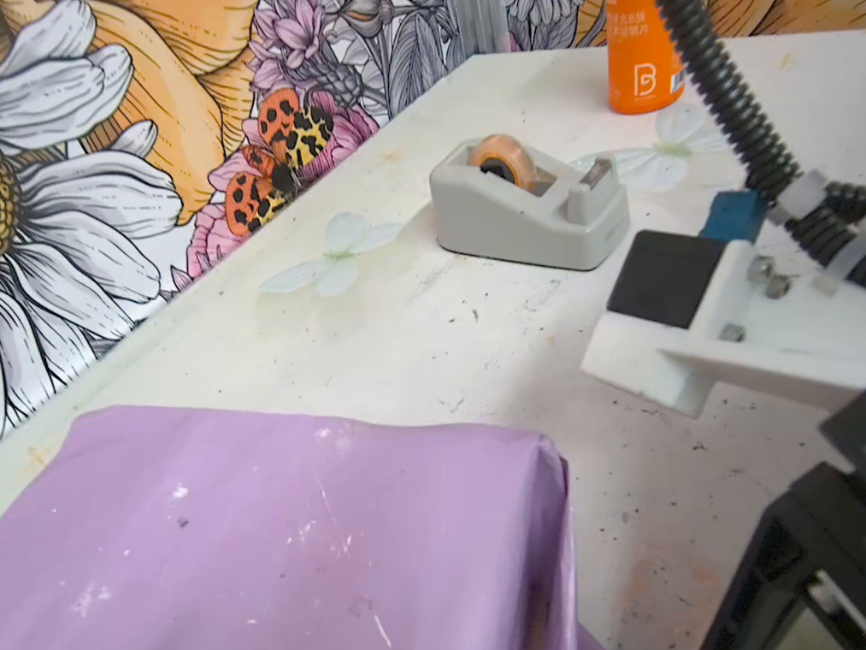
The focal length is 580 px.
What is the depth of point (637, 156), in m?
0.405
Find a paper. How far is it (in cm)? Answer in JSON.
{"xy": [281, 621], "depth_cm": 15.7}
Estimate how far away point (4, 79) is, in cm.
39.6
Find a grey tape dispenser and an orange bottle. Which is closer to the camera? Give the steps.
Grey tape dispenser: pixel (531, 208), depth ≈ 34.1 cm
Orange bottle: pixel (640, 44), depth ≈ 40.6 cm
Compare the depths: 34.1 < 40.6
Closer to the camera: grey tape dispenser
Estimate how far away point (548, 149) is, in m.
0.453
